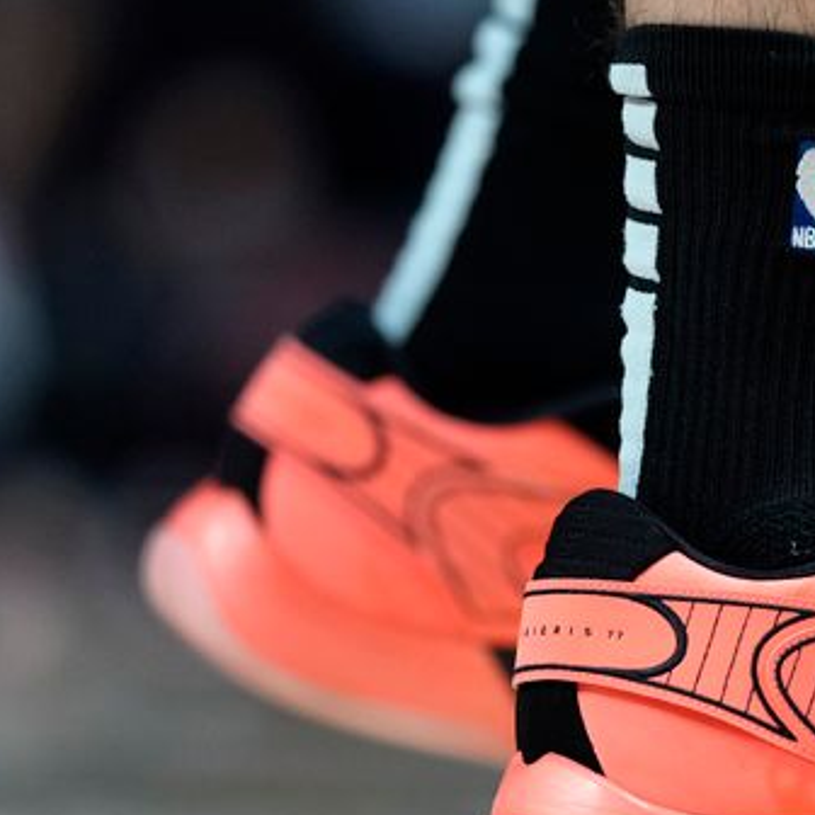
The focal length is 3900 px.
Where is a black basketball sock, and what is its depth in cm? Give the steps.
Location: (779, 280)
Opposite edges: (765, 566), (784, 37)
Size in the image = √((784 - 765)² + (566 - 37)²) = 529 px
Actual size ≈ 16.3 cm
Distance from the camera = focal length × actual size / size in the image = 3900 × 16.3 / 529 = 120.2 cm
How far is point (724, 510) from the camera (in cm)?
120.6
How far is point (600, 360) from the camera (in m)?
1.519
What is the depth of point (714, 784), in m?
1.181
